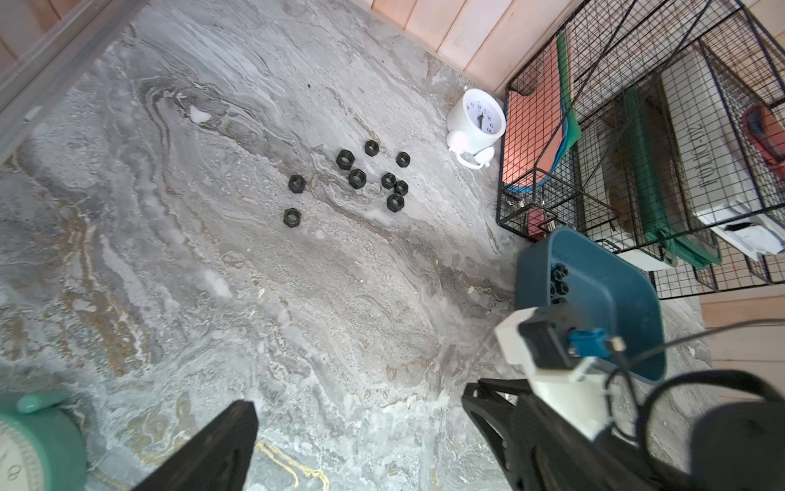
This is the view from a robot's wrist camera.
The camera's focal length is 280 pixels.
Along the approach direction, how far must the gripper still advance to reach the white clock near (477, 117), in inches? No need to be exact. Roughly 16 inches ahead of the tips.
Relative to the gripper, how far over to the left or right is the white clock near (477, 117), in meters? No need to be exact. It's 0.15 meters right.
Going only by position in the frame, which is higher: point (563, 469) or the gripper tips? In the frame, the gripper tips appear higher than point (563, 469).
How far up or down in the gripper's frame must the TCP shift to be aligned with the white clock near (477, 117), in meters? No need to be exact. You'd move 0.07 meters up.
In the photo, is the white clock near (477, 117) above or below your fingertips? The white clock near (477, 117) appears above the fingertips in the photo.
